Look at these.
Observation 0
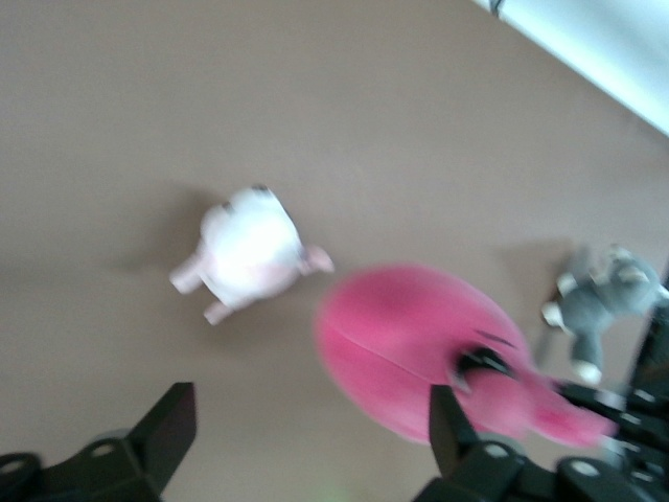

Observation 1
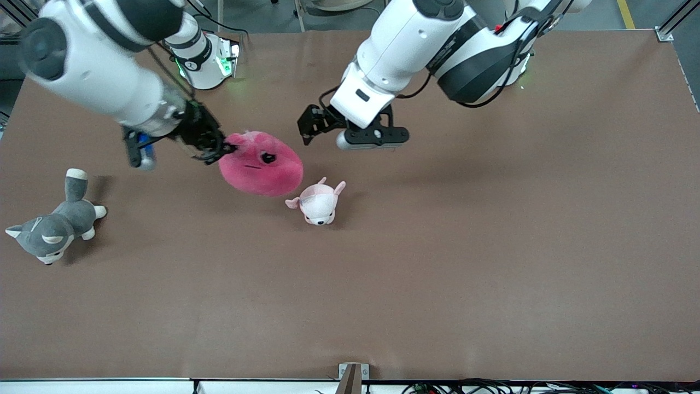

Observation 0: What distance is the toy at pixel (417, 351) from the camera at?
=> Looks like 32.6 centimetres.
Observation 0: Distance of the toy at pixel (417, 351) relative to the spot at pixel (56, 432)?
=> Close to 46.7 centimetres.
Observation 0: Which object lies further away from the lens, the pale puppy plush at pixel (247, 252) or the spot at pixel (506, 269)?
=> The farther one is the spot at pixel (506, 269).
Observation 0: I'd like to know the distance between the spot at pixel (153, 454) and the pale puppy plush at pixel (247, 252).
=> ~27.7 centimetres
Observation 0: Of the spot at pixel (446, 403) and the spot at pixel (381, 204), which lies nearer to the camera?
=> Pretty sure it's the spot at pixel (446, 403).
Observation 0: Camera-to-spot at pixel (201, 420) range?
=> Roughly 57.2 centimetres.
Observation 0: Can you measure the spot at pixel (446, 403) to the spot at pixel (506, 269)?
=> Estimated: 71.3 centimetres.
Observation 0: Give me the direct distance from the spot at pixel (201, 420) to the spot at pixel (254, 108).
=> About 43.7 centimetres, straight-line.
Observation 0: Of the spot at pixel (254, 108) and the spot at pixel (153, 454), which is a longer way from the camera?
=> The spot at pixel (254, 108) is the farther one.
